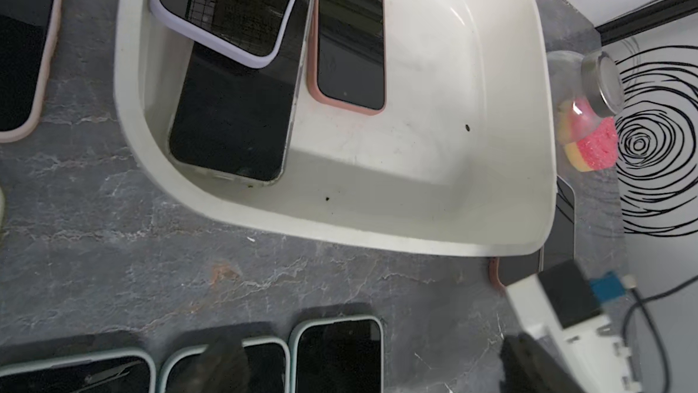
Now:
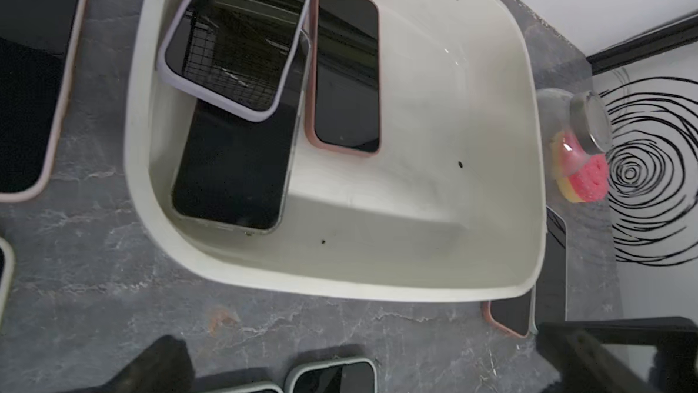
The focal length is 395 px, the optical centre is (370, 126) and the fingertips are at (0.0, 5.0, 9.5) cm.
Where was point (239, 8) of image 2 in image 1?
out of view
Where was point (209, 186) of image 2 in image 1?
[207, 134]
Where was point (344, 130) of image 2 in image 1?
[348, 87]
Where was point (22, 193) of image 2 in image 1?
[10, 133]
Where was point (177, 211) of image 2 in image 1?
[174, 157]
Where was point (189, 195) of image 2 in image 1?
[187, 142]
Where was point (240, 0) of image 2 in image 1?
out of view
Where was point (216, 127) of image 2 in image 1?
[213, 74]
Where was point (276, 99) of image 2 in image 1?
[277, 43]
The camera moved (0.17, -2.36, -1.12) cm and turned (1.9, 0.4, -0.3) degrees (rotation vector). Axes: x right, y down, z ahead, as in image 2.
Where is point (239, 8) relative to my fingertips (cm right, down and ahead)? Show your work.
Same point in image 1: out of view, so can't triangulate
Depth ≈ 27.3 cm
Right of the camera ≈ -9.1 cm
Down from the camera ≈ -7.7 cm
Offset = (right, down, depth) − fingertips = (-9.1, -7.7, 27.3) − (0.0, 5.0, 9.5) = (-9.1, -12.7, 17.8) cm
Between the fingers? no
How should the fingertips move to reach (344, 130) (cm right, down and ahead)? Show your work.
Same point in image 1: (348, 87)
Lens distortion: small, but non-square pixels can throw off triangulation
Depth ≈ 33.4 cm
Right of the camera = (x − centre x) × depth / focal length = (344 − 370) × 33.4 / 395 = -2.2 cm
Down from the camera = (y − centre y) × depth / focal length = (130 − 126) × 33.4 / 395 = 0.3 cm
Offset = (right, down, depth) − fingertips = (-2.2, 0.3, 33.4) − (0.0, 5.0, 9.5) = (-2.2, -4.7, 23.9) cm
Between the fingers? no
